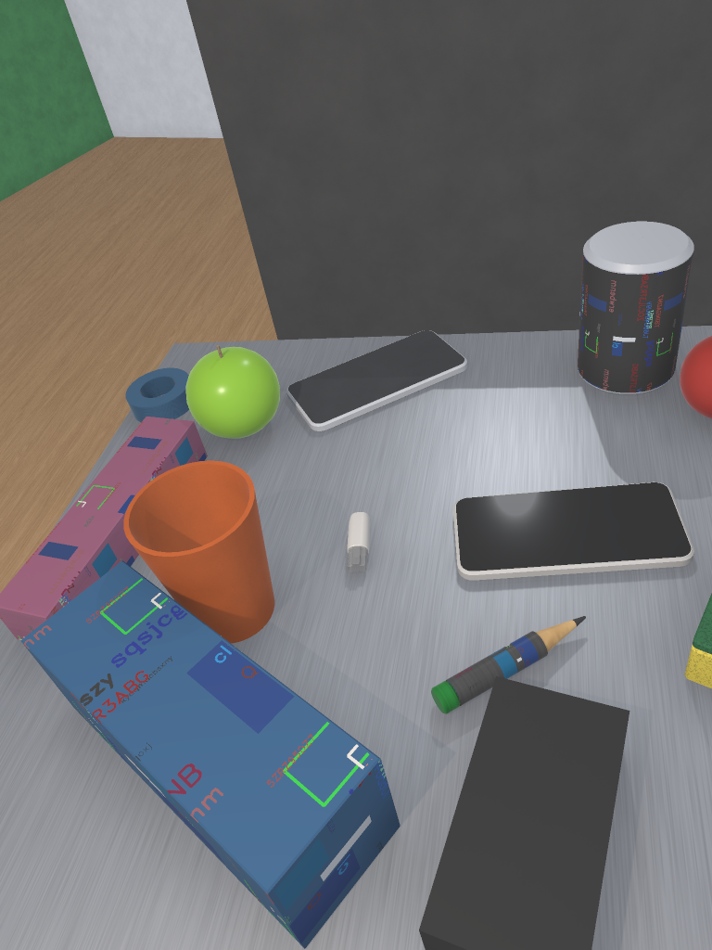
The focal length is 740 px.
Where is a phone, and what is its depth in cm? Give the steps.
Location: (375, 379)
Endpoints: (299, 411), (453, 347)
Apparent span = sqrt((453 - 299)**2 + (411 - 347)**2) = 167 px
Real span ~ 14.8 cm
Depth = focal length * real span / apparent span = 740 * 14.8 / 167 = 65.6 cm
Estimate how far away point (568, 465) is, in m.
0.526
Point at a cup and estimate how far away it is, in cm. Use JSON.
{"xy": [213, 569], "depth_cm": 40.1}
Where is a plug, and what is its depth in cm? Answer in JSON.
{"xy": [358, 542], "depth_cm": 48.8}
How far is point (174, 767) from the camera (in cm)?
32.6
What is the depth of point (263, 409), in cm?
57.9
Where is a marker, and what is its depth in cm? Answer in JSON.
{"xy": [499, 666], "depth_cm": 40.0}
